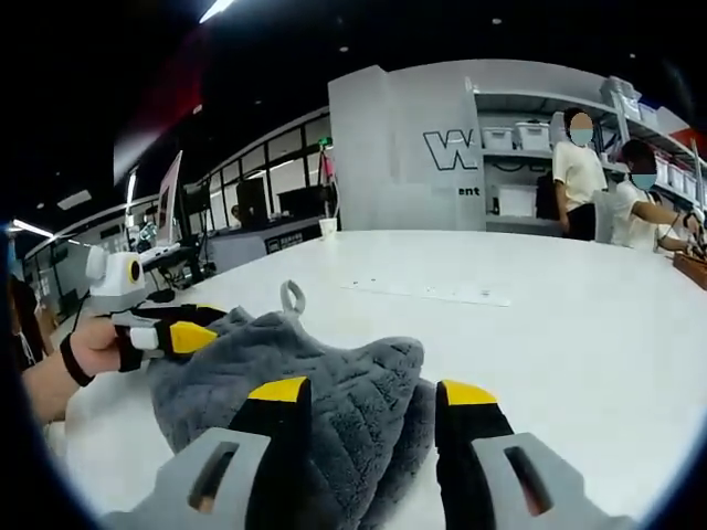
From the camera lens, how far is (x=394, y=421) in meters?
0.102

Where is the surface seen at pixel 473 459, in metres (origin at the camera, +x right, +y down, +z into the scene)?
(0.029, 0.051, 0.044)

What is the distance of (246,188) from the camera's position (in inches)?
91.35

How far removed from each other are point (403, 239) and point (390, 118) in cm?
207.3

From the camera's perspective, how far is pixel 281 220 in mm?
2491

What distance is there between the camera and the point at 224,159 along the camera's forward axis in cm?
409.3

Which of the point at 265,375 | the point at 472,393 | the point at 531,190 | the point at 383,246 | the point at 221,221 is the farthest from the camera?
the point at 221,221

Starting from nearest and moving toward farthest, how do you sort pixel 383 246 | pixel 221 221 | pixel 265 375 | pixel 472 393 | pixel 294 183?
pixel 472 393, pixel 265 375, pixel 383 246, pixel 294 183, pixel 221 221

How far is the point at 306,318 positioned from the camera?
31.9 cm

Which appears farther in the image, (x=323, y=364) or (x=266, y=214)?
(x=266, y=214)

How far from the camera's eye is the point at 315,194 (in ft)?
8.530

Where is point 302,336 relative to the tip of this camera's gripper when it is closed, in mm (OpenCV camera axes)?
(-63, -7, 50)

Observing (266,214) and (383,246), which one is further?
(266,214)

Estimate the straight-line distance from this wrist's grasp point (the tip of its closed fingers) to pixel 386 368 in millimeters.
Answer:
1

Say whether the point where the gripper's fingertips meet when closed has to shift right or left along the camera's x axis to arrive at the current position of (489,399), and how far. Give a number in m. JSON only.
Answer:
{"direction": "right", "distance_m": 0.038}

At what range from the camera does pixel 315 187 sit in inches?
101.86

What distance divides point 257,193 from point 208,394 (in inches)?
108.90

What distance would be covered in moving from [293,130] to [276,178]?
943 millimetres

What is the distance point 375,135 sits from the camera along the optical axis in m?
2.264

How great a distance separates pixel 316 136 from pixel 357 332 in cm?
380.2

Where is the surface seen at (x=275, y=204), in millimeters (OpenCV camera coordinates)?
(-1701, -1317, 3988)

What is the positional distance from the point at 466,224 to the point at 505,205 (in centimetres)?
65.7

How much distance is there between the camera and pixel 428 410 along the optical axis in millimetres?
125

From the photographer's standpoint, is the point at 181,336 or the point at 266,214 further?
the point at 266,214

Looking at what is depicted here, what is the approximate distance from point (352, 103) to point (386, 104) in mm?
407

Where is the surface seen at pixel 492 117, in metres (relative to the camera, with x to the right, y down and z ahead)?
(1.266, -1.595, 1.702)

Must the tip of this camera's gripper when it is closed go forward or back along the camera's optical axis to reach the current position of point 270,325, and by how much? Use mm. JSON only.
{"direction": "forward", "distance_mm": 48}
